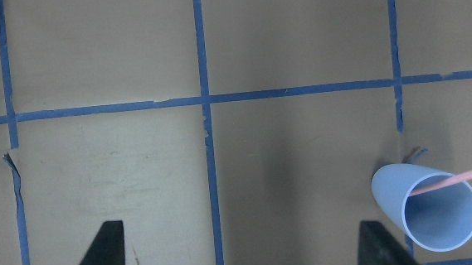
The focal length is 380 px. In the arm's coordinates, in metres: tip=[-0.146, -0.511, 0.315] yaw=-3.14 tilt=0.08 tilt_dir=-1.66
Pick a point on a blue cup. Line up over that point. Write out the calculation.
Blue cup: at (435, 217)
Going straight down, the gripper lands at: (217, 132)
Gap right in the picture: about 0.244 m
Gap up in the picture: about -0.092 m
Picture right, in the arm's axes = (cos(yaw), sin(yaw)) = (cos(-3.14), sin(-3.14)) = (-1.000, -0.002)
Picture up, in the arm's axes = (-sin(yaw), cos(yaw)) = (0.002, -1.000)
Move = gap right * picture right + gap up * picture up = 0.244 * (-1.000, -0.002) + (-0.092) * (0.002, -1.000) = (-0.244, 0.092) m
Goal = tip + move = (-0.146, -0.511) + (-0.244, 0.092) = (-0.390, -0.419) m
Distance to move = sqrt((-0.244)^2 + 0.092^2) = 0.261 m
Already lined up (within 0.02 m)? 0.261 >= 0.02, so no
